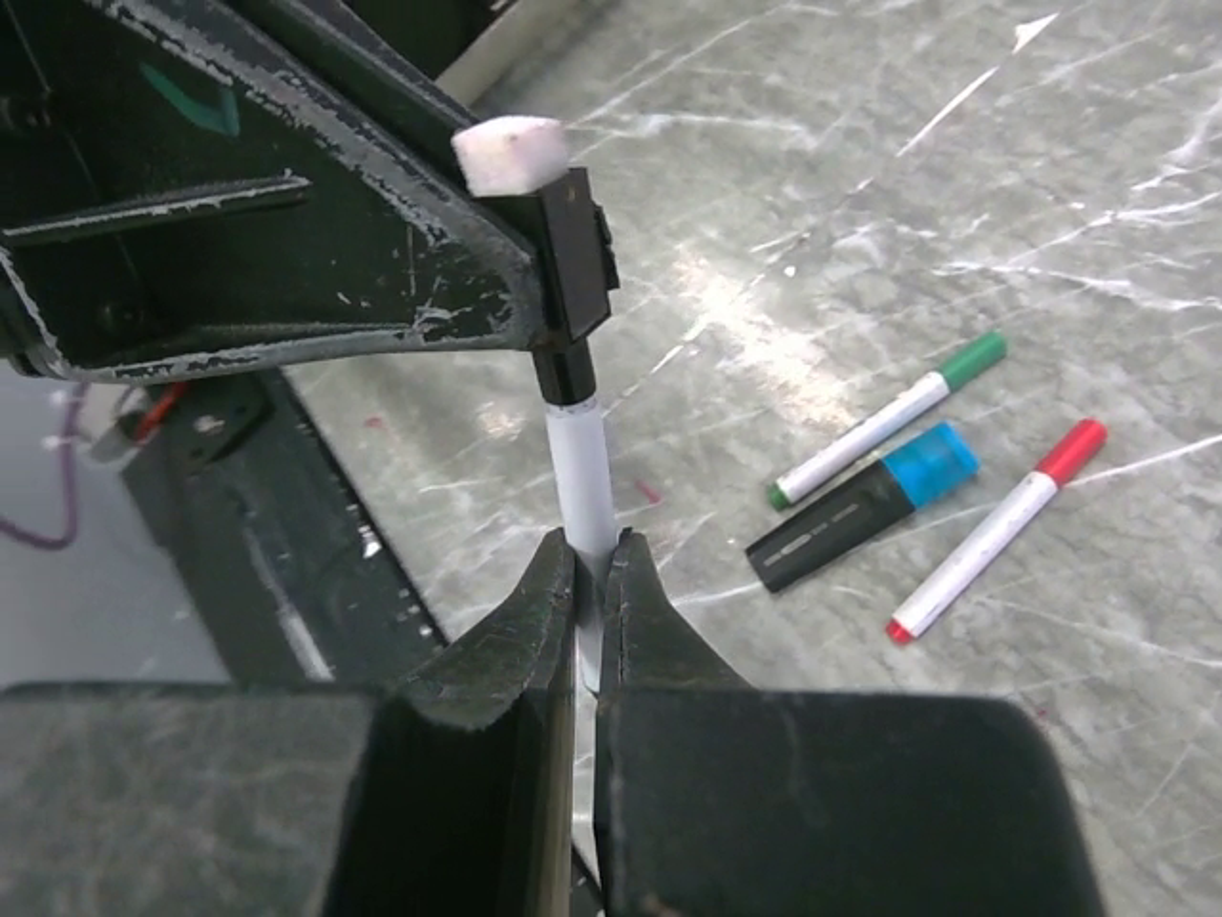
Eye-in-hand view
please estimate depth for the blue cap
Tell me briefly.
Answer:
Estimated at 32 cm.
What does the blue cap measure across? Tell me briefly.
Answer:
Around 3 cm across.
